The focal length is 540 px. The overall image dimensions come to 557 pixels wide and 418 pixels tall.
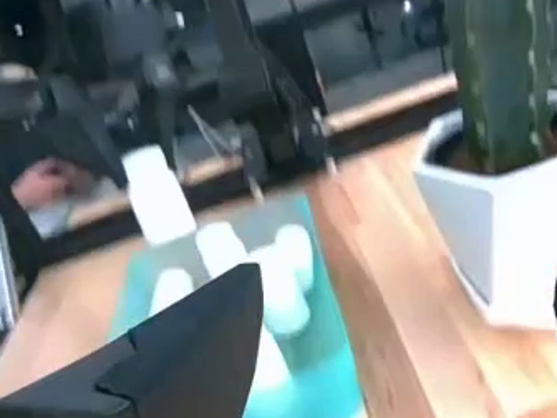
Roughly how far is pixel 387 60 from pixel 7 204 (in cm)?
336.3

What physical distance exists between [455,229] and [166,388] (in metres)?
0.332

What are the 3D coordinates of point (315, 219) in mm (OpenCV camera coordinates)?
(46, 13, 639)

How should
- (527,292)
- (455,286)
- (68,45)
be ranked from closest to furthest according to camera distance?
(527,292)
(68,45)
(455,286)

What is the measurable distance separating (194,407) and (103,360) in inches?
0.56

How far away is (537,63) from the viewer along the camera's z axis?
0.312m

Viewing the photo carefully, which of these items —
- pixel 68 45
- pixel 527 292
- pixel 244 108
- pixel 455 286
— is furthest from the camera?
pixel 244 108

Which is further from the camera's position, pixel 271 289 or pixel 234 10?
pixel 234 10

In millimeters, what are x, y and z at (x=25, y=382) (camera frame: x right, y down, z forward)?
(-241, 167, 571)

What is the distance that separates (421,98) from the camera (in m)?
0.818

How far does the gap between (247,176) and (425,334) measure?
1.288 feet

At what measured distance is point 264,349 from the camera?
0.399 meters

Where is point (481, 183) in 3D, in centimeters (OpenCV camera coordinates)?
(12.5, -1.6, 31.9)

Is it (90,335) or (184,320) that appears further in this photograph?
(90,335)

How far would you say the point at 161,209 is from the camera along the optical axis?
44.4 cm

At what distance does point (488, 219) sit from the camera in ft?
1.079

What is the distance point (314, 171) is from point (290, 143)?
0.166ft

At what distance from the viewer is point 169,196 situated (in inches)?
17.56

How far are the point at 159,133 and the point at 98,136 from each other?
47 millimetres

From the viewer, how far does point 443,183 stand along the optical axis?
34.5 cm

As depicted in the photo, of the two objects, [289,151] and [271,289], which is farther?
[289,151]

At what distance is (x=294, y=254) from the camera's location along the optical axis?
0.502 metres

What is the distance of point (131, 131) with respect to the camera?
0.460m
